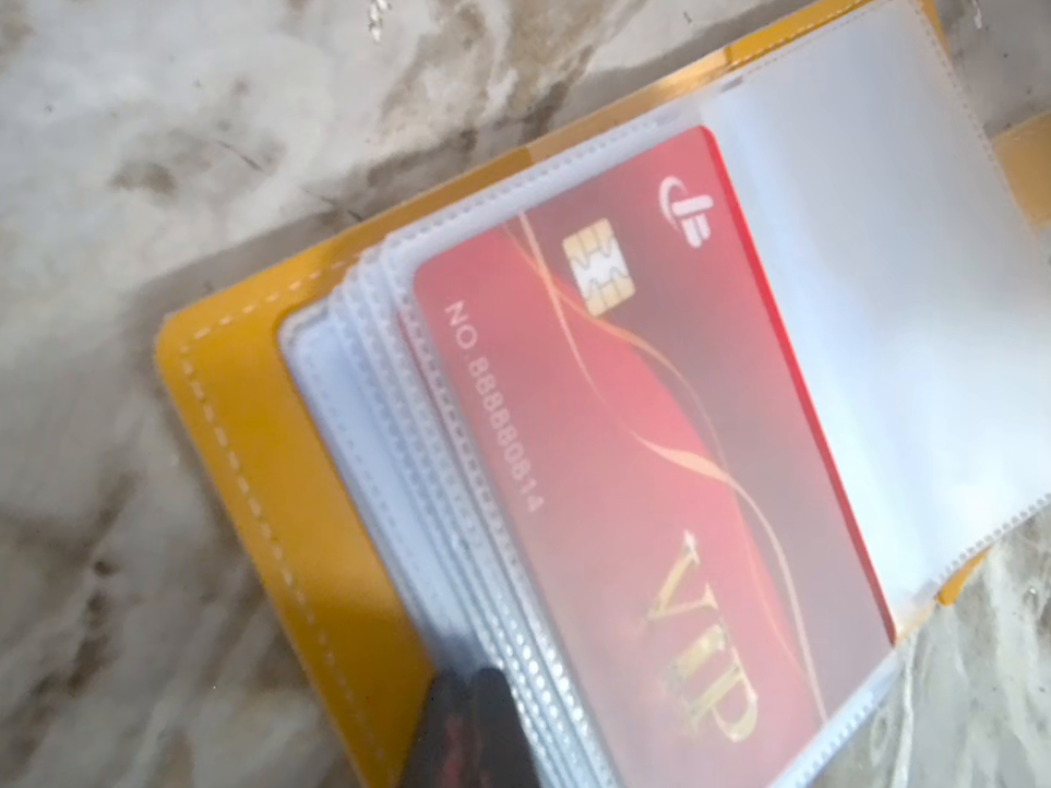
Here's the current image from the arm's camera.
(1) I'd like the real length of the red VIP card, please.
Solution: 84 mm.
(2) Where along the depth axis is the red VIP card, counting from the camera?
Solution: 100 mm.
